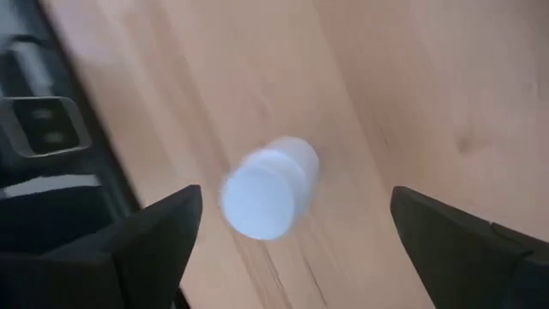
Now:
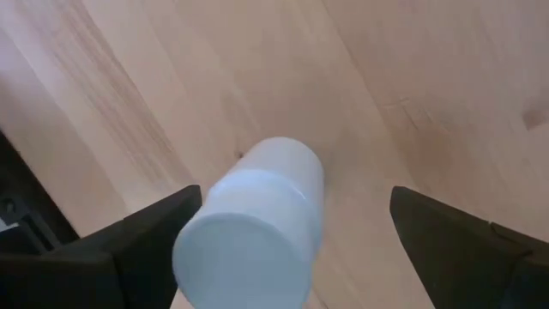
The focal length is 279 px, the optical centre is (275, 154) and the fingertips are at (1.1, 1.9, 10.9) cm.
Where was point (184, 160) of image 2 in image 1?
[224, 145]
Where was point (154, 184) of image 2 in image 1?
[199, 161]
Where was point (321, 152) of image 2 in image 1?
[319, 151]
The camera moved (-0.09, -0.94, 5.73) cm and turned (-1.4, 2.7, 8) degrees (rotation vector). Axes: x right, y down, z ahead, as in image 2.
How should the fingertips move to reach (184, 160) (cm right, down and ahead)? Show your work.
In image 1: (224, 145)
Lens distortion: small
Corrected for the turn = (224, 145) rotated by (1.4, -2.7, -8) degrees = (209, 146)
Shift in x = 209 - 184 = 25 px
Pixels from centre = 209 - 275 = -66 px
Depth = (focal length * move right - pixels from centre * move ahead) / shift = (279 * (-0.09) - (-66) * 5.73) / 25 = (-25.11 - (-378.18)) / 25 = 353.07 / 25 = 14.1 cm
Right of the camera = (x - centre x) * depth / focal length = (184 - 275) * 14.1 / 279 = -4.6 cm
Down from the camera = (y - centre y) * depth / focal length = (160 - 154) * 14.1 / 279 = 0.3 cm
From the fingertips = (right, down, depth) - fingertips = (-4.6, 0.3, 14.1) - (1.1, 1.9, 10.9) = (-5.7, -1.6, 3.2) cm
Would the fingertips close on that exact spot? no
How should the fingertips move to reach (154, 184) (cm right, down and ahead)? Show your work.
In image 1: (199, 161)
Lens distortion: small
Corrected for the turn = (199, 161) rotated by (1.4, -2.7, -8) degrees = (186, 166)
Shift in x = 186 - 154 = 32 px
Pixels from centre = 186 - 275 = -89 px
Depth = (focal length * move right - pixels from centre * move ahead) / shift = (279 * (-0.09) - (-89) * 5.73) / 32 = (-25.11 - (-509.97)) / 32 = 484.86 / 32 = 15.2 cm
Right of the camera = (x - centre x) * depth / focal length = (154 - 275) * 15.2 / 279 = -6.6 cm
Down from the camera = (y - centre y) * depth / focal length = (184 - 154) * 15.2 / 279 = 1.6 cm
From the fingertips = (right, down, depth) - fingertips = (-6.6, 1.6, 15.2) - (1.1, 1.9, 10.9) = (-7.7, -0.3, 4.3) cm
Would the fingertips close on that exact spot? no
